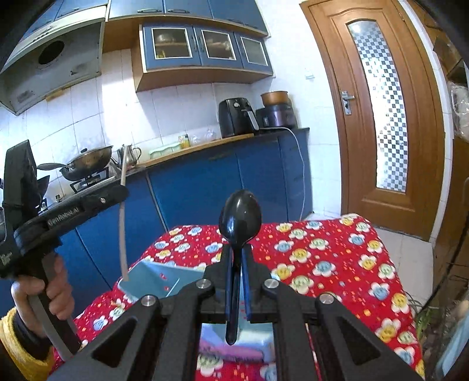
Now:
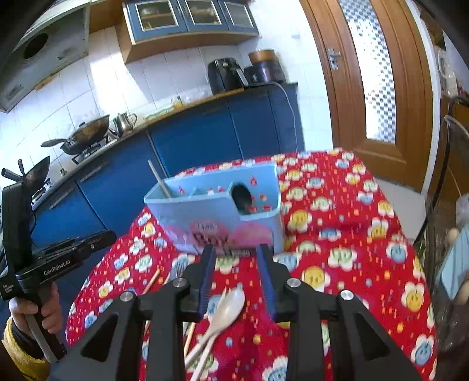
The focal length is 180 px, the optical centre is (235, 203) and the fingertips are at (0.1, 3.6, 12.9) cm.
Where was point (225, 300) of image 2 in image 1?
out of view
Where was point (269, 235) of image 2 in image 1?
[259, 353]
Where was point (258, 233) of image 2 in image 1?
[246, 351]
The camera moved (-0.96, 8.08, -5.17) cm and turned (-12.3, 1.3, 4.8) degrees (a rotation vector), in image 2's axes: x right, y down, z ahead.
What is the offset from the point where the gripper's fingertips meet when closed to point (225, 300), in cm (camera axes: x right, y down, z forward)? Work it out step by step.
Same point in image 1: out of view, so can't triangulate
Depth ~ 18.9 cm
Right of the camera ~ -1.2 cm
Down from the camera ~ 11.3 cm
From the fingertips = (right, down, depth) - fingertips = (-1.2, 11.3, 18.9) - (0.1, 3.6, 12.9) = (-1.3, 7.7, 6.0) cm
Between the fingers? no
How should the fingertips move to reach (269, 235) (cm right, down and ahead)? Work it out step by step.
Same point in image 1: (259, 353)
Lens distortion: too large to triangulate
Depth ~ 22.0 cm
Right of the camera ~ 4.3 cm
Down from the camera ~ 4.0 cm
From the fingertips = (right, down, depth) - fingertips = (4.3, 4.0, 22.0) - (0.1, 3.6, 12.9) = (4.2, 0.4, 9.1) cm
Between the fingers? no
